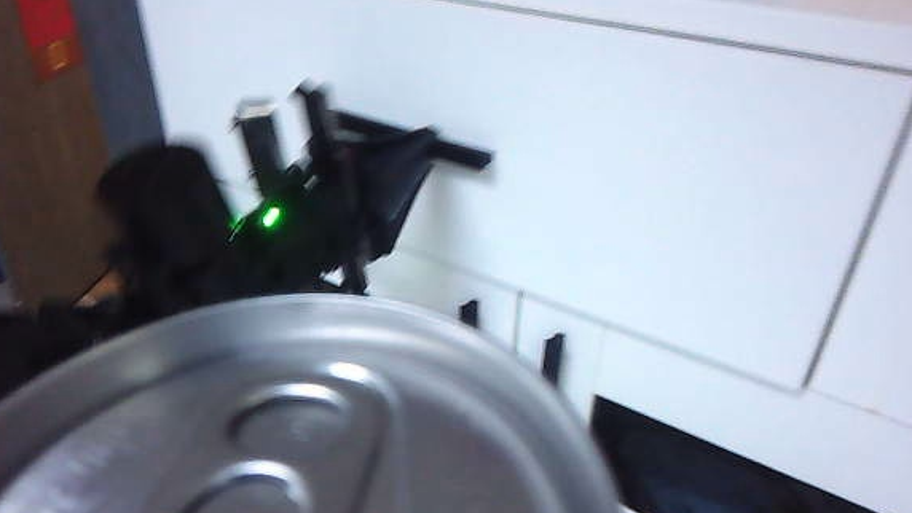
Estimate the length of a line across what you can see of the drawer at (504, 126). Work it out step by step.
Real span ≈ 19.3 cm
Edges: (479, 272), (524, 13)
Apparent span = √((524 - 479)² + (272 - 13)²) = 263 px
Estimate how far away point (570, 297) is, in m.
0.526
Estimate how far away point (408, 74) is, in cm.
51.9
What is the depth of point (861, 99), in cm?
35.5
